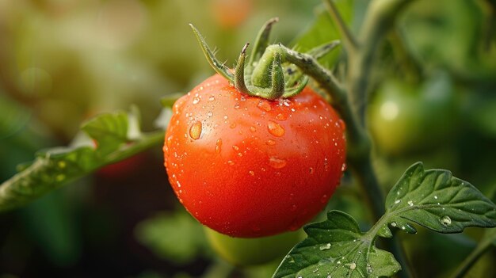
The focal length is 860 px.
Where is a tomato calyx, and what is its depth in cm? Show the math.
Pixel: (264, 66)
Edge pixels: (207, 59), (332, 49)
Size in pixels = √((332 − 207)² + (59 − 49)²) = 125 px
Physical size ≈ 4.3 cm
Distance from the camera = focal length × physical size / size in pixels = 860 × 4.3 / 125 = 29.6 cm
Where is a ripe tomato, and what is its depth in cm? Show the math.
Pixel: (253, 158)
Edge pixels: (163, 149), (344, 166)
Size in pixels = √((344 − 163)² + (166 − 149)²) = 182 px
Physical size ≈ 6.1 cm
Distance from the camera = focal length × physical size / size in pixels = 860 × 6.1 / 182 = 28.8 cm
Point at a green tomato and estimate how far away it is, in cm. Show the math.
Pixel: (252, 247)
Edge pixels: (211, 247), (303, 238)
Size in pixels = √((303 − 211)² + (247 − 238)²) = 92 px
Physical size ≈ 4.1 cm
Distance from the camera = focal length × physical size / size in pixels = 860 × 4.1 / 92 = 38.3 cm
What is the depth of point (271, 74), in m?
0.29
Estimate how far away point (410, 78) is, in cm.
47.6
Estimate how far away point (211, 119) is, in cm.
28.8
